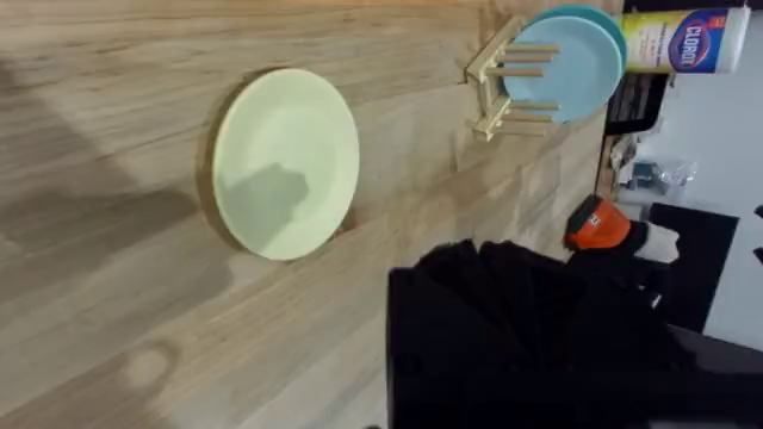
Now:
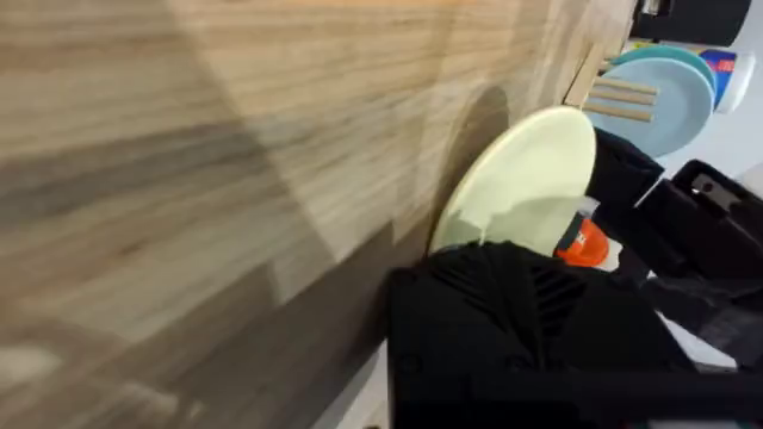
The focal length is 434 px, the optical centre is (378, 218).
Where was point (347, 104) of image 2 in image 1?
[42, 46]
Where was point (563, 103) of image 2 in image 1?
[468, 72]
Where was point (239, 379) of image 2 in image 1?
out of view
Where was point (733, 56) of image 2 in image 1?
[726, 12]
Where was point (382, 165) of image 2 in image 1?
[114, 95]
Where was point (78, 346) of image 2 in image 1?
out of view
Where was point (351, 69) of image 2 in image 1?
[37, 23]
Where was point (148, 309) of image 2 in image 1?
out of view
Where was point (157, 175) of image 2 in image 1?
out of view
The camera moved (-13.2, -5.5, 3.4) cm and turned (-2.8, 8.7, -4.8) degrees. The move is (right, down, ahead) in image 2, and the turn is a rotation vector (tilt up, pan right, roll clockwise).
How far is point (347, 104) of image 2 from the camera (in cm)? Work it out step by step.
Same point in image 1: (42, 46)
Lens distortion: small
Corrected for the turn = (42, 46) rotated by (2.8, -8.7, 4.8) degrees = (-69, -42)
Parallax in x = -69 − 347 = -416 px
Pixels from centre = -69 − 378 = -447 px
Depth = (focal length × move right − pixels from centre × move ahead) ÷ parallax = (434 × (-13.2) − (-447) × 3.4) ÷ (-416) = (-5728.8 − (-1519.8)) ÷ (-416) = -4209 ÷ (-416) = 10.1 cm
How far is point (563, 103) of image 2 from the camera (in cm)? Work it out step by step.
Same point in image 1: (468, 72)
Lens distortion: small
Corrected for the turn = (468, 72) rotated by (2.8, -8.7, 4.8) degrees = (415, 57)
Parallax in x = 415 − 563 = -148 px
Pixels from centre = 415 − 378 = 37 px
Depth = (focal length × move right − pixels from centre × move ahead) ÷ parallax = (434 × (-13.2) − 37 × 3.4) ÷ (-148) = (-5728.8 − 125.8) ÷ (-148) = -5854.6 ÷ (-148) = 39.6 cm
